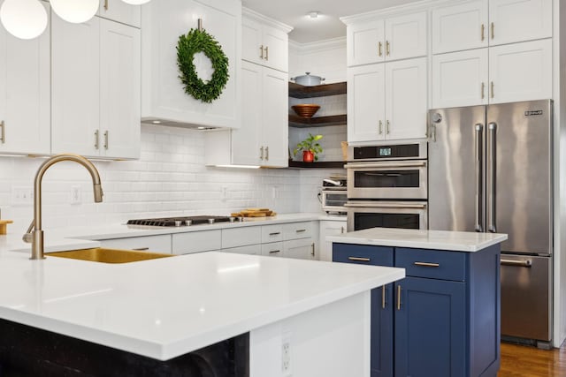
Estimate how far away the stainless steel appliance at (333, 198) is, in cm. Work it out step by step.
Edges: (333, 177), (333, 214)
Real span ≈ 38.2 cm
Span in the image = 214 - 177 = 37 px
Focal length ≈ 530 px
Depth = focal length × real span / span in the image = 530 × 38.2 / 37 = 547.2 cm
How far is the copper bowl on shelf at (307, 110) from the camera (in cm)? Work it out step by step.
Edges: (291, 108), (320, 108)
Real span ≈ 31.7 cm
Span in the image = 320 - 291 = 29 px
Depth = focal length × real span / span in the image = 530 × 31.7 / 29 = 579.3 cm
